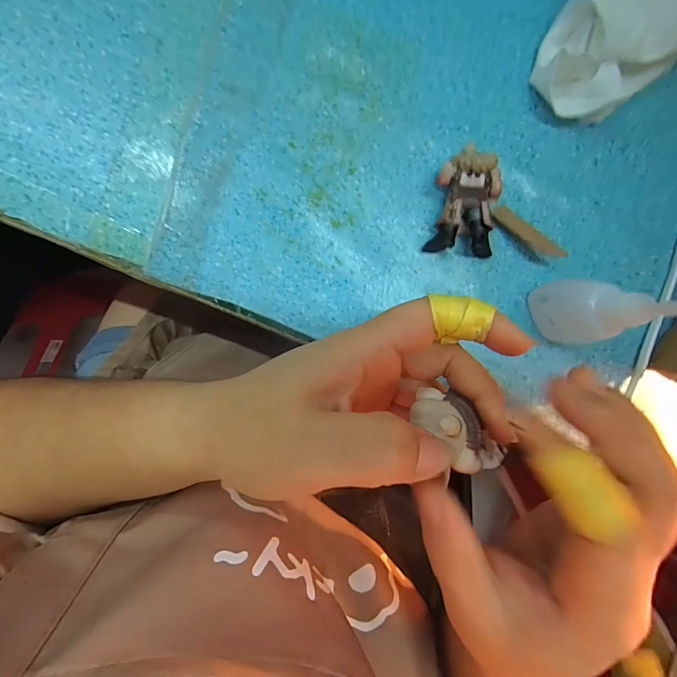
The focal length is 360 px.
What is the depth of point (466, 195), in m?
0.19
